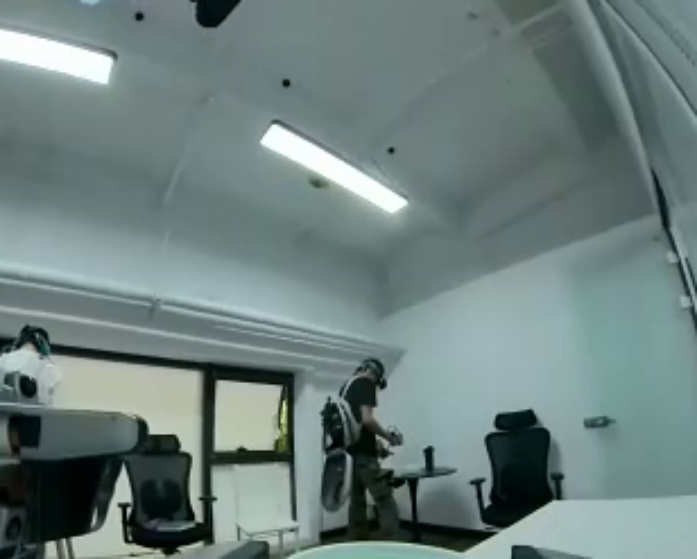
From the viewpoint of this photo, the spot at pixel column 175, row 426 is 2876 mm away.
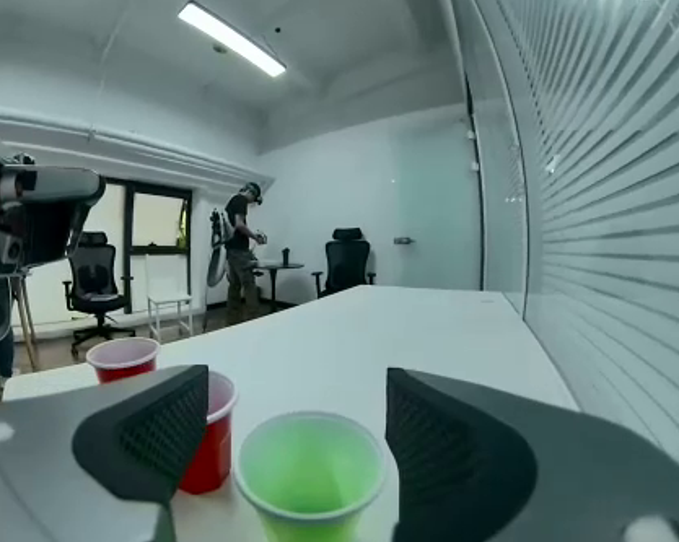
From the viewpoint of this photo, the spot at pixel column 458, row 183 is 2451 mm away.
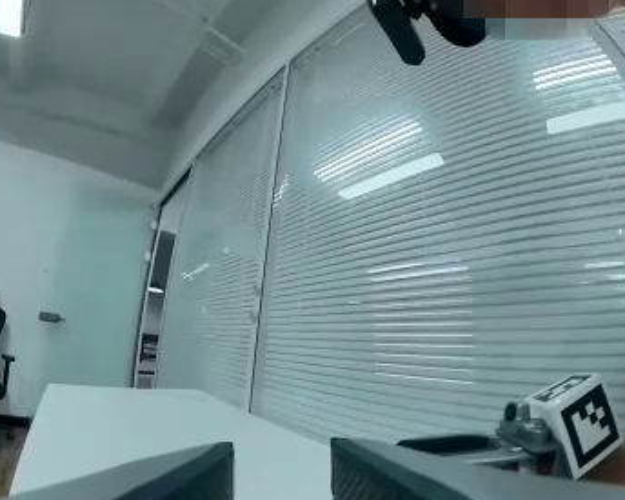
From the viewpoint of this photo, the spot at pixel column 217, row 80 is 2500 mm away.
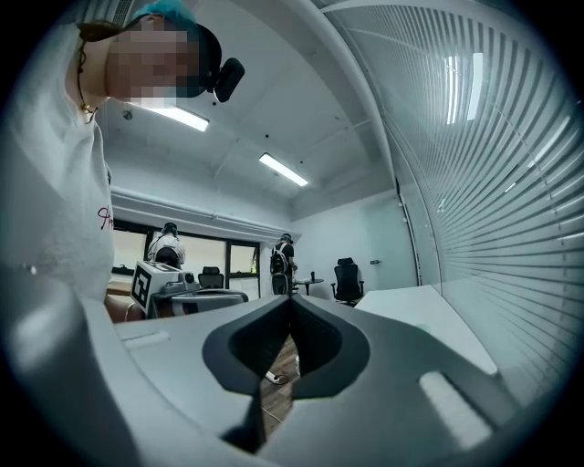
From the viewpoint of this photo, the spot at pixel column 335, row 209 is 3644 mm away.
